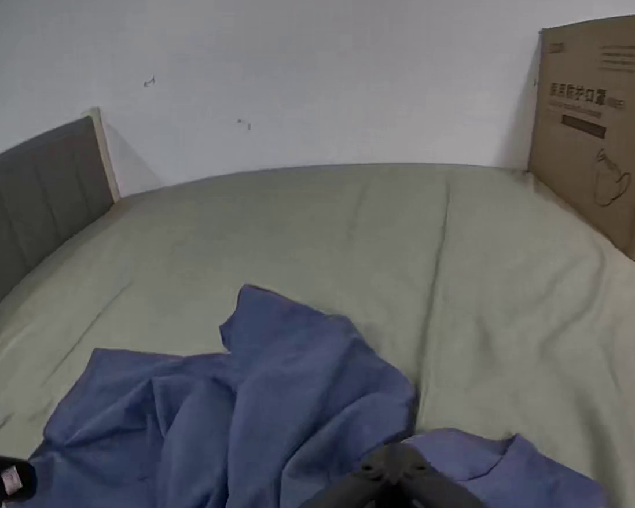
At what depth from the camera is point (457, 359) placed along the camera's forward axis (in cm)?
28.7

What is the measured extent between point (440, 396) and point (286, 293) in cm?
23.9

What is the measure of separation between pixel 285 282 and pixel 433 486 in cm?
39.1

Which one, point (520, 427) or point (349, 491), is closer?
point (349, 491)

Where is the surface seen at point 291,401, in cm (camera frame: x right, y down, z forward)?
(-2.2, 10.6, 22.5)

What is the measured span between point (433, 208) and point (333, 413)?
51.3cm

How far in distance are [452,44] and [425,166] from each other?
397mm

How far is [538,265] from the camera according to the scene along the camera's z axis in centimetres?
41.5

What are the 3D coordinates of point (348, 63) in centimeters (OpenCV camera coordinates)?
(6.3, -57.1, 89.0)

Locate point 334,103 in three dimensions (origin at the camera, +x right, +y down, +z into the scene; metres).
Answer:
(0.035, -0.461, 0.956)

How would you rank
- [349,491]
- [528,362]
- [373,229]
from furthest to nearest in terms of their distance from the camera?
[373,229]
[528,362]
[349,491]

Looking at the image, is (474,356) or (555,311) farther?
(555,311)

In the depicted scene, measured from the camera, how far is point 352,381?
0.245 meters

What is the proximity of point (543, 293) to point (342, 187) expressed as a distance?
54.2 centimetres

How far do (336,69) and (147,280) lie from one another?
0.771 m

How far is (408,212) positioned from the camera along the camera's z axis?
62.0 cm

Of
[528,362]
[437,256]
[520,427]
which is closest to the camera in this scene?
[520,427]

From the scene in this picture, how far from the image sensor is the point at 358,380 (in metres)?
0.247

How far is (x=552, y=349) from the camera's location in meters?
0.272

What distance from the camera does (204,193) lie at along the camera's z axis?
92.3cm

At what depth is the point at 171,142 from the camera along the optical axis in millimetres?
1079

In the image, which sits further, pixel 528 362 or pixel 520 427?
pixel 528 362

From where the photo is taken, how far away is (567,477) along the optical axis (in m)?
0.143
